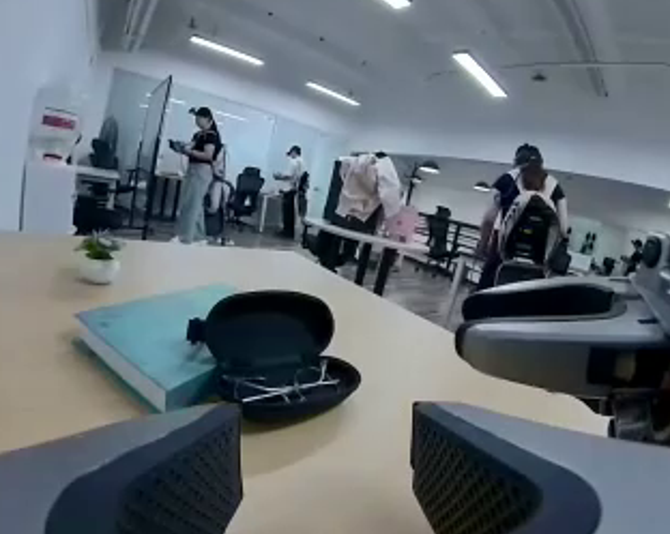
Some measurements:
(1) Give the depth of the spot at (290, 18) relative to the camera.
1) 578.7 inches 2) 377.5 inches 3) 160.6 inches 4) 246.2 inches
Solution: 3)
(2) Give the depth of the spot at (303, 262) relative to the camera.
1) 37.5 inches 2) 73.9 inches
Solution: 1)
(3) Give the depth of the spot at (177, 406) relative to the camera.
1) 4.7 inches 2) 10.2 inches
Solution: 2)
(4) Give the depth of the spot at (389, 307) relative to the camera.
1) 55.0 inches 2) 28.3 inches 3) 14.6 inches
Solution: 2)
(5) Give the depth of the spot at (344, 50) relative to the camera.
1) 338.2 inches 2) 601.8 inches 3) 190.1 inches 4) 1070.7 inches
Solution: 3)
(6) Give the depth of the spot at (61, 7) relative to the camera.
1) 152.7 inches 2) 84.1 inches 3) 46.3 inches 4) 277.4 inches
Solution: 3)
